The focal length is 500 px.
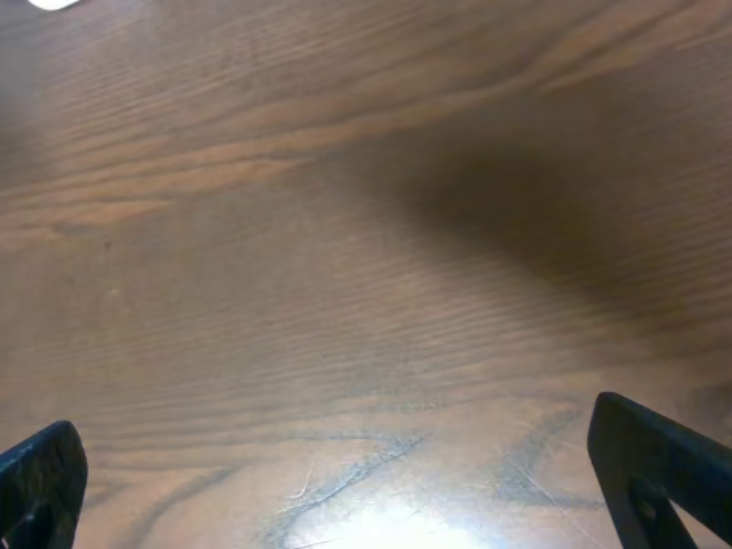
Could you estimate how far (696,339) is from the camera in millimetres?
264

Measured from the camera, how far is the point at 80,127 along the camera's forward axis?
36.6 centimetres

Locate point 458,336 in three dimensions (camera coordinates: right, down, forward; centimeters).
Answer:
(5.1, 3.5, 28.5)

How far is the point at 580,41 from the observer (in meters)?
0.306

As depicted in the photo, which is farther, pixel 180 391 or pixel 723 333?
pixel 180 391

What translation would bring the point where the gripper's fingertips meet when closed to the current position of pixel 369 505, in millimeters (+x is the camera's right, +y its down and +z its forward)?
(10, 94, 181)

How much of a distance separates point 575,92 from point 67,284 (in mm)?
360

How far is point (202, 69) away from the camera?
355mm

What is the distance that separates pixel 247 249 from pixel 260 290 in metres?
0.029

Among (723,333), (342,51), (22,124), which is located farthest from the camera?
(22,124)

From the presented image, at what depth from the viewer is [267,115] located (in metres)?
0.336

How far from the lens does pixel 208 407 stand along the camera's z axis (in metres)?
0.303

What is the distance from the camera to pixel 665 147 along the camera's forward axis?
0.286 m

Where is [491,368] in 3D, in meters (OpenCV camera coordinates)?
(0.068, 0.051, 0.279)

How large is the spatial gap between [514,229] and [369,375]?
11.8cm

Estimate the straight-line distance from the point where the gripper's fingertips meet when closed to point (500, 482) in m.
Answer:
0.204

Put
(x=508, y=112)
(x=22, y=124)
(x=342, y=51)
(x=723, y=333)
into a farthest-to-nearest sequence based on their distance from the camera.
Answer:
1. (x=22, y=124)
2. (x=342, y=51)
3. (x=508, y=112)
4. (x=723, y=333)

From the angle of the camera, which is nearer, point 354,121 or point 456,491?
point 456,491

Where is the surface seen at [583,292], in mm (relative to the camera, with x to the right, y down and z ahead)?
(117, 9, 278)

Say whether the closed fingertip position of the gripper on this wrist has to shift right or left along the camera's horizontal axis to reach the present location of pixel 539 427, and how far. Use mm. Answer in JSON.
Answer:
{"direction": "right", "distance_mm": 99}

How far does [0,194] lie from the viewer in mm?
368

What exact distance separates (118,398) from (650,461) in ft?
1.045

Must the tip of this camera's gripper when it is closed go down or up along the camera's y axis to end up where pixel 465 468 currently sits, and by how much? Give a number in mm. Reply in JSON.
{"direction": "down", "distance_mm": 70}

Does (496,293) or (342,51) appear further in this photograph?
(342,51)

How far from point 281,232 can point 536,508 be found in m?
0.212

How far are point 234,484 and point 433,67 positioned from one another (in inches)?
11.31

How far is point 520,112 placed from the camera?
30.5 cm
